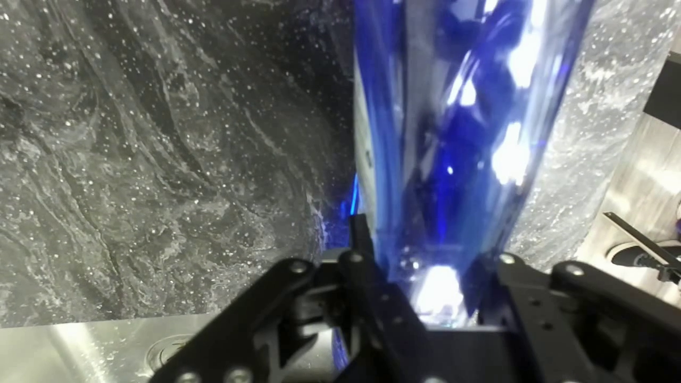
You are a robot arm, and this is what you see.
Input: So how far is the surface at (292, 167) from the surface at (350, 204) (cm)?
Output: 4.3 cm
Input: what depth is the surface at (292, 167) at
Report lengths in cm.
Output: 21.9 cm
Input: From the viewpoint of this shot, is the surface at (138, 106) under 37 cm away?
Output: Yes
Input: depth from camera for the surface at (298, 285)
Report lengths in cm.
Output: 11.0 cm
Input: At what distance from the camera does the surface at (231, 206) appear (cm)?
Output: 22.9 cm
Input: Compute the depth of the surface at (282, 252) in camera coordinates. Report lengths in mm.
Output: 252 mm
